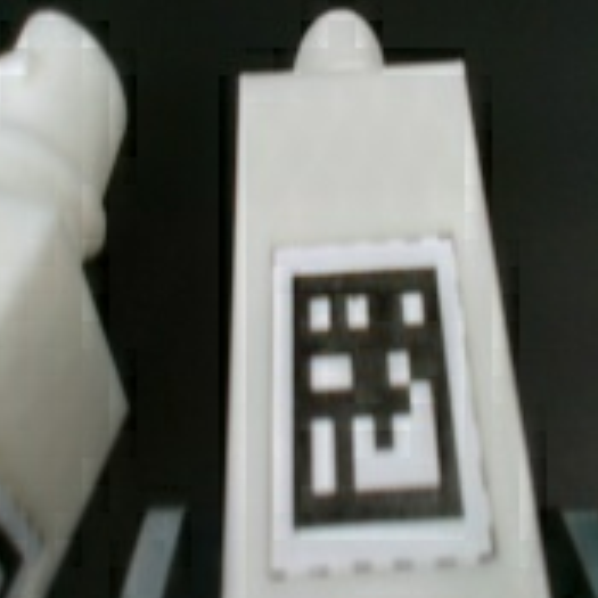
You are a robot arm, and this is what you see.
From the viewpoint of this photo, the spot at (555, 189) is 11.7 cm away.
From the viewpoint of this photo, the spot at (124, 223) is 11.7 cm away.
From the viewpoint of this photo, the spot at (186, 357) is 10.7 cm away.
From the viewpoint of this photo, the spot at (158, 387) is 10.5 cm away.
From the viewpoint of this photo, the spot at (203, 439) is 10.1 cm away.
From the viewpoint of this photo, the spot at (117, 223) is 11.7 cm away.
